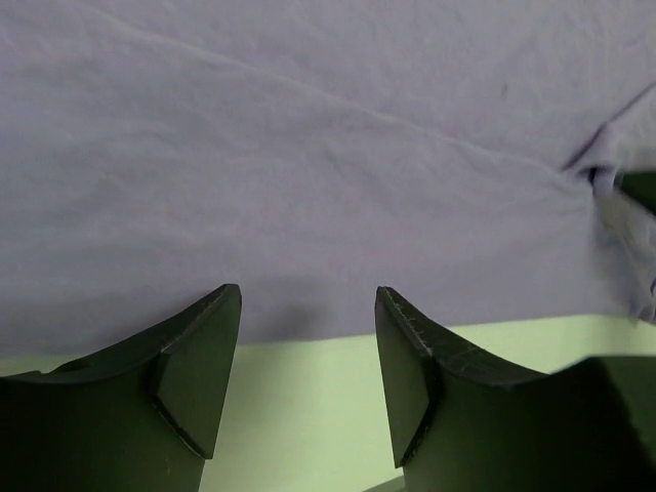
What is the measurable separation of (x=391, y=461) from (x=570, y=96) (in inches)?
11.65

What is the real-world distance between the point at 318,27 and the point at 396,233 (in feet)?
0.35

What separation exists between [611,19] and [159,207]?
397 mm

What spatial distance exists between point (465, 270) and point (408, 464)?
185 mm

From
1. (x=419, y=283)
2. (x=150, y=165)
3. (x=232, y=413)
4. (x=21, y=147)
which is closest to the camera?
(x=21, y=147)

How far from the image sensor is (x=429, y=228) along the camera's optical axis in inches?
9.15

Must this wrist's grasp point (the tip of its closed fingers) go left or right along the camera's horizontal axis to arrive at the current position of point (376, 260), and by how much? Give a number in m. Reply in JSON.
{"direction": "right", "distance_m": 0.035}

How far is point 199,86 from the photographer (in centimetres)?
15.1

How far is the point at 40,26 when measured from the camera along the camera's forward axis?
122mm

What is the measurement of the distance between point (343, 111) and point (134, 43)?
0.300 ft

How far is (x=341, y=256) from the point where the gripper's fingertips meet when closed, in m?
0.05

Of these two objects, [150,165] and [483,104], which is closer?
[150,165]

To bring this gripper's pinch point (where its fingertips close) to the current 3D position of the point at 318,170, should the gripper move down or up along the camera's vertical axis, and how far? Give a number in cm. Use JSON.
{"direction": "up", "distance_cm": 5.3}

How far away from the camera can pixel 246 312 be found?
0.568 feet

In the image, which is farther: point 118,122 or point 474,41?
point 474,41

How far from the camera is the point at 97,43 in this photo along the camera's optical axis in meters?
0.13

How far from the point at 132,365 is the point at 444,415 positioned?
5.6 cm

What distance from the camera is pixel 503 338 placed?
29.2 centimetres

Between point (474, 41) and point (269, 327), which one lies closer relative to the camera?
point (269, 327)

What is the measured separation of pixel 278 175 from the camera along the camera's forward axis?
17.4 centimetres

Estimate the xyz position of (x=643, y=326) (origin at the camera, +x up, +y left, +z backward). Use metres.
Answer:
(-0.089, -0.376, -0.464)

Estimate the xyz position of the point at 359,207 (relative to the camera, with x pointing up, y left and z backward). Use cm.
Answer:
(2.1, -1.9, -20.1)

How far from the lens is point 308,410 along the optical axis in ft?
0.65

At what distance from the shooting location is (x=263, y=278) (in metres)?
0.17

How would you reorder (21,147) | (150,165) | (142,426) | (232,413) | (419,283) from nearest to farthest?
(142,426) → (21,147) → (150,165) → (232,413) → (419,283)

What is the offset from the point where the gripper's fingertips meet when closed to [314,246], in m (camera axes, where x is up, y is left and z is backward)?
(0.018, -0.003, -0.039)

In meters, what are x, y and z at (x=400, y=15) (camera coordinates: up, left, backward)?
(0.119, -0.041, -0.203)
